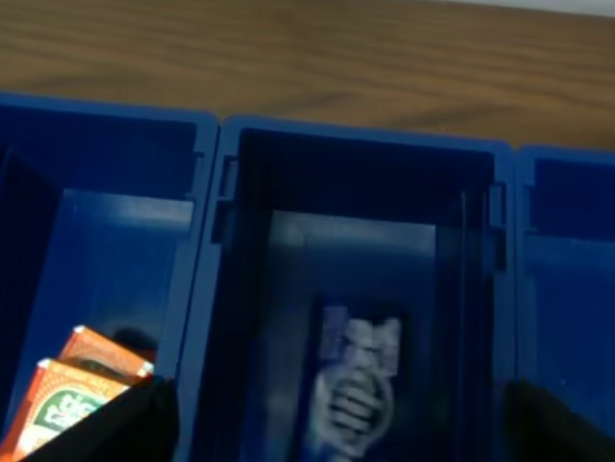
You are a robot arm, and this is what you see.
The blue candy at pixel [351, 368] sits 10.8 cm from the gripper's fingertips.
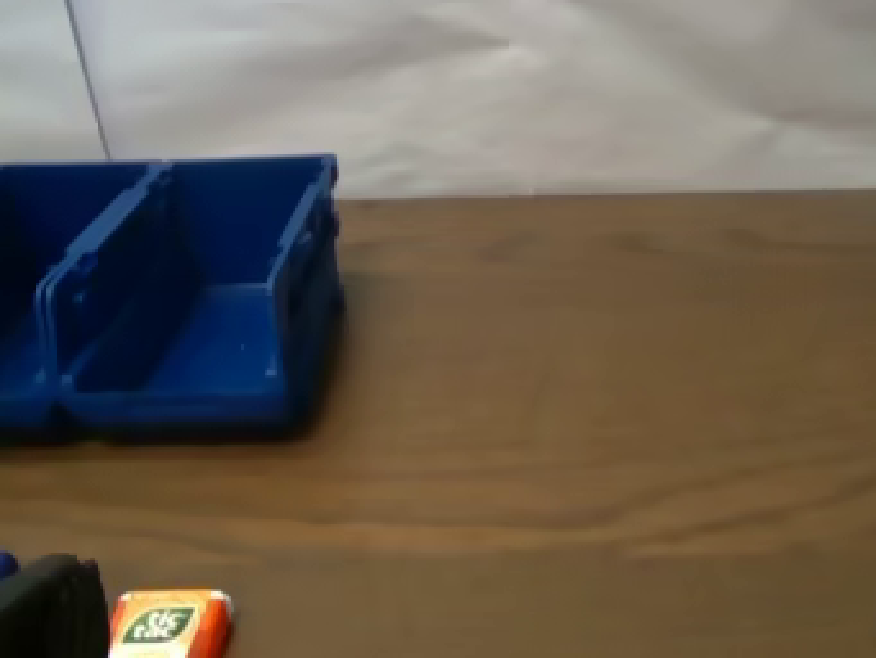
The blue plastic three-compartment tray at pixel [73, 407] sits 32.9 cm from the gripper's fingertips.
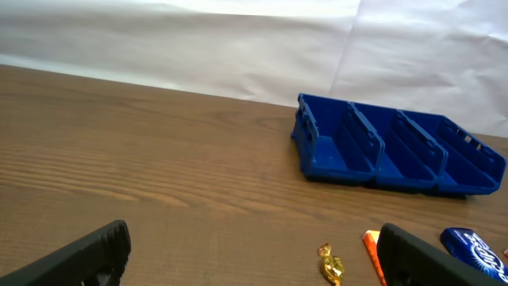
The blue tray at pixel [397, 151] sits 44.1 cm from the gripper's fingertips.
